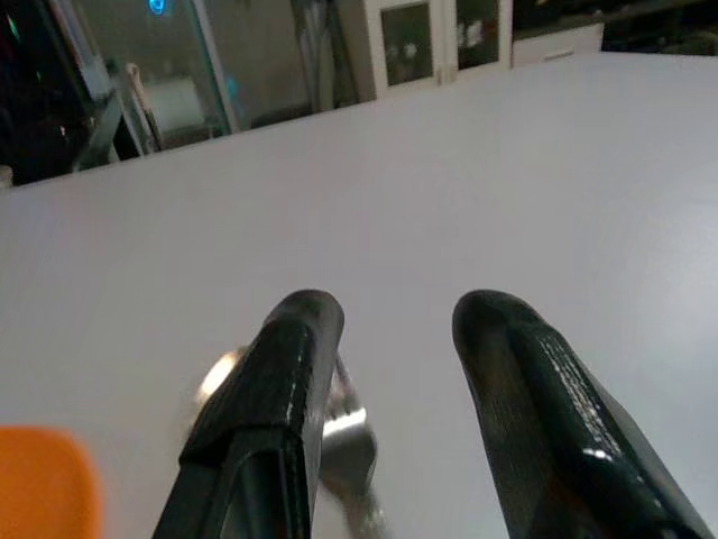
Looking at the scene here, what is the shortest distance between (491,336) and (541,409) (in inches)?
0.78

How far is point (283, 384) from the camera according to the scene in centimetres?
6.5

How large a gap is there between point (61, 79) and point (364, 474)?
117.9cm

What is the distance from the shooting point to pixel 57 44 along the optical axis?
981mm

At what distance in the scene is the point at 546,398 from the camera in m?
0.063

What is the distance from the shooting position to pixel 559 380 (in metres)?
0.065

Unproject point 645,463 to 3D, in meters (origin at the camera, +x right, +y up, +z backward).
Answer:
(0.036, -0.025, -0.058)

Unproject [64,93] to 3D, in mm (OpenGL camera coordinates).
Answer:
(-659, 386, -1005)

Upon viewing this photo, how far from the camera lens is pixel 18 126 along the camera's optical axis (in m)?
0.870

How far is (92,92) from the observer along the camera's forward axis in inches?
43.83

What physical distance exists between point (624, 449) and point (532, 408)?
0.47 inches

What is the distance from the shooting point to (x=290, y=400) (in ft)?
0.206

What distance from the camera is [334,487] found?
0.138 metres

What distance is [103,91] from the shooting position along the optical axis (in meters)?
1.194

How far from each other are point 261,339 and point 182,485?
0.077ft

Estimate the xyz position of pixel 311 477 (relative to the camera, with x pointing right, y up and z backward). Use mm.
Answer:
(-7, -30, -65)
